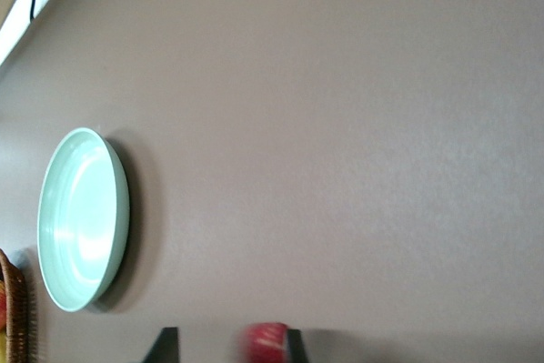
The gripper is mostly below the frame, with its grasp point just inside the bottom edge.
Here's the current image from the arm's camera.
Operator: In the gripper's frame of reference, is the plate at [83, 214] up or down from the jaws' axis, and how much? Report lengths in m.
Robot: up: 0.036
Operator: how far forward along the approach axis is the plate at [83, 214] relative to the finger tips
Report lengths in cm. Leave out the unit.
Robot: 26.9
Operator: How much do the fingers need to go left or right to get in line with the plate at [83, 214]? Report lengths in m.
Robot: left: 0.196
